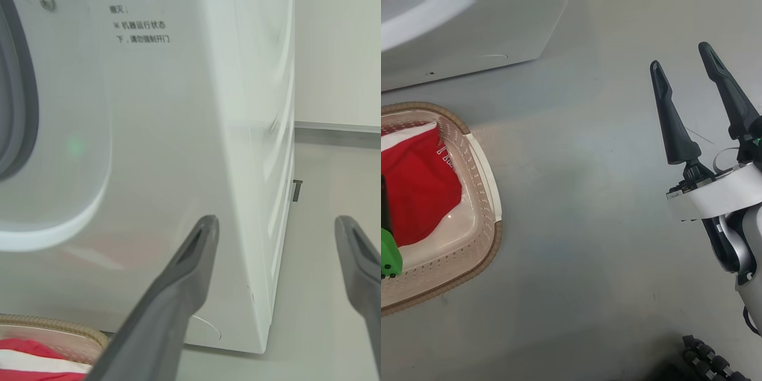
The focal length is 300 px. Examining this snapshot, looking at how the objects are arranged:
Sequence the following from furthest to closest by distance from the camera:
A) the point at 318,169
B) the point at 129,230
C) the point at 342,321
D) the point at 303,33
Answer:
the point at 318,169 → the point at 303,33 → the point at 342,321 → the point at 129,230

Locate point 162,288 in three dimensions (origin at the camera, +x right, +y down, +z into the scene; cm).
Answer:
(-0.6, 2.4, 7.5)

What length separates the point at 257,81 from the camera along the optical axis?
0.24 m

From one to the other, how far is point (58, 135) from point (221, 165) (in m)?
0.13

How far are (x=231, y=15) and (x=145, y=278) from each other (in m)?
0.25

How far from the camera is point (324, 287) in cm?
45.4

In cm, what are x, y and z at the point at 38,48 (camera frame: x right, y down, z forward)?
(-8.9, -8.5, 20.3)

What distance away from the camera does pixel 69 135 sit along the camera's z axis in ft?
0.80

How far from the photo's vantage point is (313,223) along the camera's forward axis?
56.1 centimetres

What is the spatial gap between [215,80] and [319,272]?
430mm

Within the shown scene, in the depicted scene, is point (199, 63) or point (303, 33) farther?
point (303, 33)

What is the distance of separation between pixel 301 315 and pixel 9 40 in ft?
1.48

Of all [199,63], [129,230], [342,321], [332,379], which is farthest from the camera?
[342,321]

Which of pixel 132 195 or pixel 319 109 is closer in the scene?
pixel 132 195

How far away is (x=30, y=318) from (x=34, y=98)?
266 mm

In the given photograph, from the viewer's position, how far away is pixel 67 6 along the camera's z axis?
17.6cm

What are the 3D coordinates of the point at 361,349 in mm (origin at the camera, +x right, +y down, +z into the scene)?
(235, 225, 370)

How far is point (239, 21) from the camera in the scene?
180 mm

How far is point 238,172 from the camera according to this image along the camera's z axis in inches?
8.10

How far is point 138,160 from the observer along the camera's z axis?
210 mm

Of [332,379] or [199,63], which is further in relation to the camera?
[332,379]

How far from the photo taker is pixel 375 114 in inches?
25.34

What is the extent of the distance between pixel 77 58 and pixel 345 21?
1.901 feet
